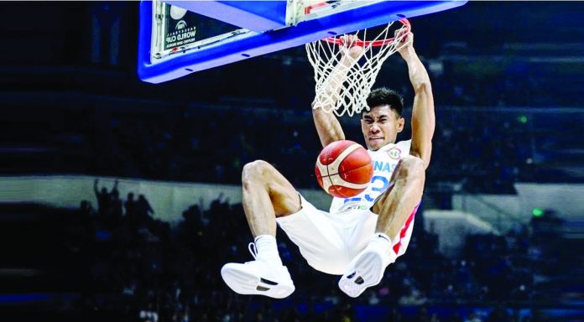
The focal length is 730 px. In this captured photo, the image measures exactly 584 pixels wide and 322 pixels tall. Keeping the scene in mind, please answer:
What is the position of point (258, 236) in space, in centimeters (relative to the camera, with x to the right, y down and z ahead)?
(-20, 45, 435)

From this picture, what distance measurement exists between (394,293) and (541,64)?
14.9 feet

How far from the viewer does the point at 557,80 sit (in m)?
11.8

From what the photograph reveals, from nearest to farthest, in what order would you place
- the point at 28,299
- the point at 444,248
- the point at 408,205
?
the point at 408,205, the point at 28,299, the point at 444,248

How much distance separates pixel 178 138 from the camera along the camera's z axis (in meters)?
11.4

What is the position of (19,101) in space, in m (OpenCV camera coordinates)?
(-3.73, -0.81, 9.95)

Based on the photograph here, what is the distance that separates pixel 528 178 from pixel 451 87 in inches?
74.6

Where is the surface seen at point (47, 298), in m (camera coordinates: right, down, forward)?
(-3.23, 1.82, 9.58)

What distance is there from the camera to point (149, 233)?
35.6 ft

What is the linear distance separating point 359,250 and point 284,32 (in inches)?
57.1

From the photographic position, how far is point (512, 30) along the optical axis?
11.7 metres

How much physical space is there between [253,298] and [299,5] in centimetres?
673

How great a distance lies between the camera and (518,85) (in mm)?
11789

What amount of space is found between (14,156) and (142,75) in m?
5.27

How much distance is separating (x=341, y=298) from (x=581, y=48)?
577 cm

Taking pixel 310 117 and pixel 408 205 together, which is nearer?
pixel 408 205

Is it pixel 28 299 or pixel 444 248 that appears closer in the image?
pixel 28 299

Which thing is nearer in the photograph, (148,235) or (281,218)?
(281,218)

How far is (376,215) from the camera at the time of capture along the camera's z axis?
177 inches

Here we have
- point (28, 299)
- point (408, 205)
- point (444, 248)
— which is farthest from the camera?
point (444, 248)

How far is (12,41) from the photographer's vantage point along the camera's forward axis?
10.4 metres

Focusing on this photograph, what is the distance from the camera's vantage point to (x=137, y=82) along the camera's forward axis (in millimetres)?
11320

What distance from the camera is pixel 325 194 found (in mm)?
11508
